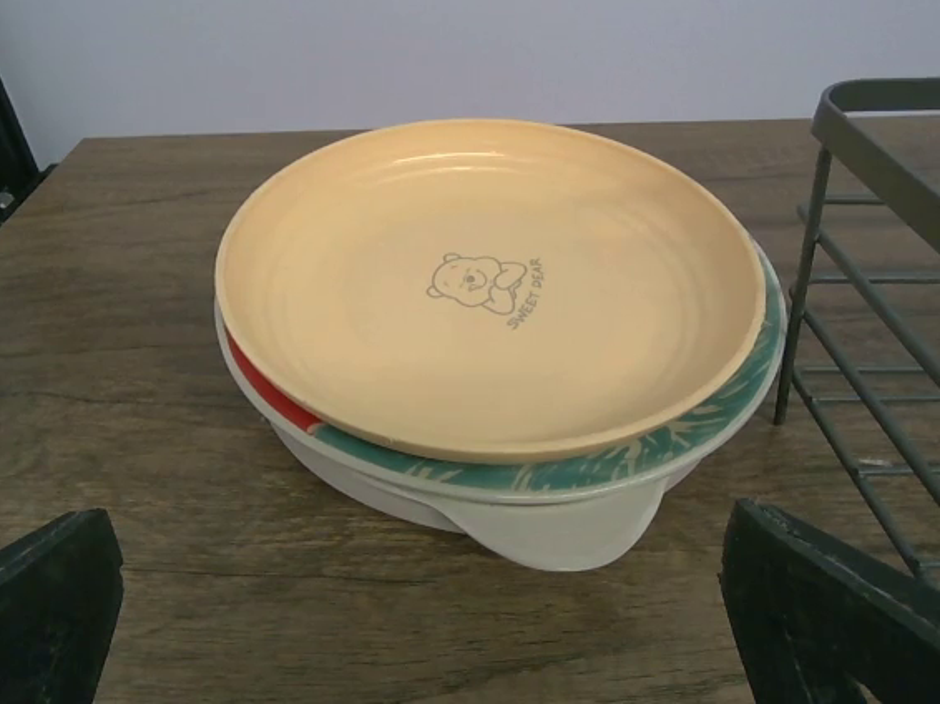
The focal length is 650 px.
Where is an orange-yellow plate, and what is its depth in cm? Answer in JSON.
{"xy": [469, 289], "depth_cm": 26.0}
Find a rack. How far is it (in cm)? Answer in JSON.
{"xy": [900, 190], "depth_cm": 14.6}
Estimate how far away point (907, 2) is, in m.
0.420
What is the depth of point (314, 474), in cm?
21.6
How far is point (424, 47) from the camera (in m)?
0.435
